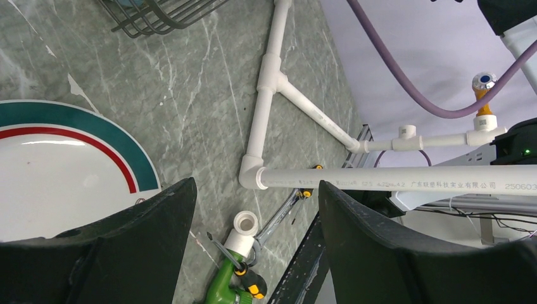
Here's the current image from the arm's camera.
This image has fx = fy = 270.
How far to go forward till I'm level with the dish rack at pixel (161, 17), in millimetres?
155 mm
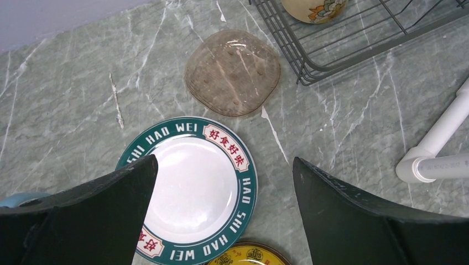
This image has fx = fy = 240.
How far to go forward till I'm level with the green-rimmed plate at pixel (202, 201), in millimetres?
57 mm
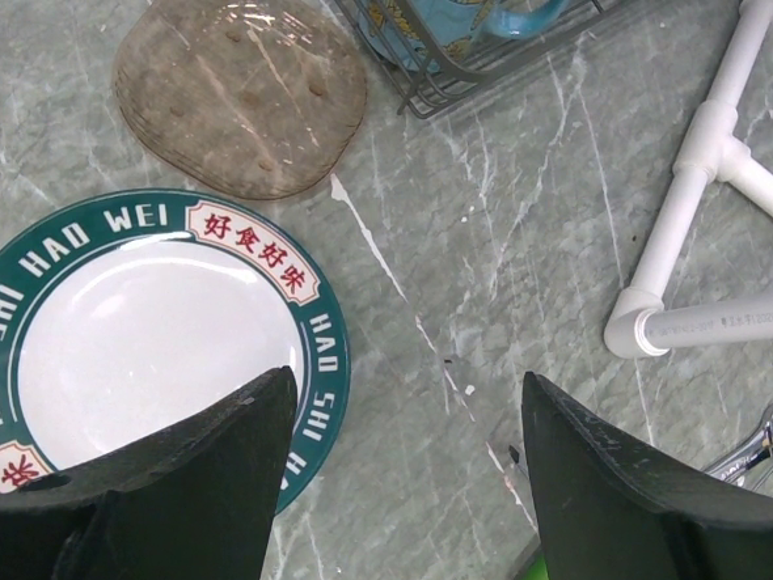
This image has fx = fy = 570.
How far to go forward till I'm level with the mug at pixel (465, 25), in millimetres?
261 mm
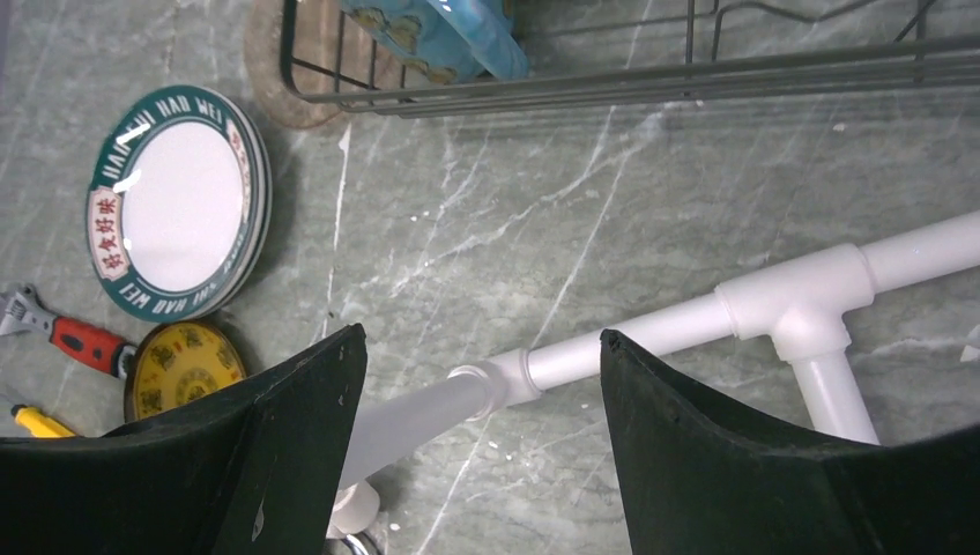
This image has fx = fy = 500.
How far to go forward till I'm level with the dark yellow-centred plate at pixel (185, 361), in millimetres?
145 mm
